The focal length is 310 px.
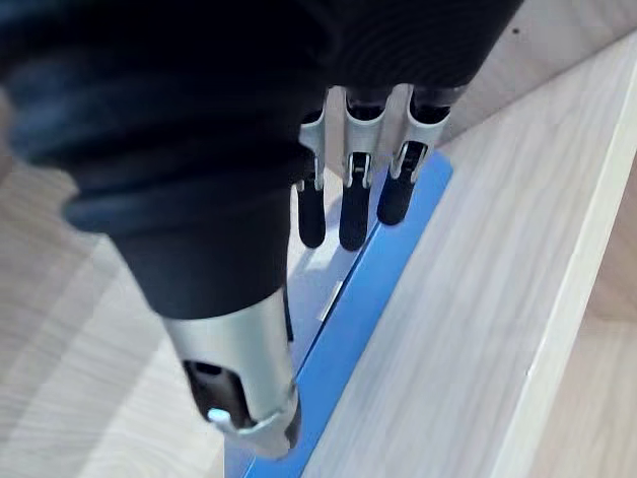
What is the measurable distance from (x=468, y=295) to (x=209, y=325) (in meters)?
0.178

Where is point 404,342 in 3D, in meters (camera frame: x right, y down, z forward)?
(0.064, 0.078, 0.228)

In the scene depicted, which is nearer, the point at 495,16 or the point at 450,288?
the point at 495,16

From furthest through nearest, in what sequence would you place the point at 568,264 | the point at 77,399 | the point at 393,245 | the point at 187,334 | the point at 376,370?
the point at 77,399, the point at 393,245, the point at 376,370, the point at 568,264, the point at 187,334

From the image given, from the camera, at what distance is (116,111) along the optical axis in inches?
1.87

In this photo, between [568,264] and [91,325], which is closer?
[568,264]

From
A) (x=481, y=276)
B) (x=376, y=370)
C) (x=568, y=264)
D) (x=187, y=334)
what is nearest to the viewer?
(x=187, y=334)

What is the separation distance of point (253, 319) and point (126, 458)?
0.424m

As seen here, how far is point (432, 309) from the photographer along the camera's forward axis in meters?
0.221

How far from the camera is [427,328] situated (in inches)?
8.39

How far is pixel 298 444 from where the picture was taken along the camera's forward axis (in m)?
0.239

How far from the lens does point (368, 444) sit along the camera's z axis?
0.199 metres

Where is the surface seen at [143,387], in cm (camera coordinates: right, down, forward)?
(-21.4, 18.1, 36.0)

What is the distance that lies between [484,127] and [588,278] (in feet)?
0.690

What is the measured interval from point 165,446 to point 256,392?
398 millimetres

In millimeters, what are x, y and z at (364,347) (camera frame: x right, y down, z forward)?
(40, 96, 266)

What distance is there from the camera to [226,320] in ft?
0.218

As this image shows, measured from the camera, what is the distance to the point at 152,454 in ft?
1.163

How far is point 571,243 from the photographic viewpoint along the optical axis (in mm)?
150

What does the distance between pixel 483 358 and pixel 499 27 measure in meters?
0.146

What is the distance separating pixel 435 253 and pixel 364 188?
0.132 metres

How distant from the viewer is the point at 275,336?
0.075 m

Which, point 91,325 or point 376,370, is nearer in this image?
point 376,370
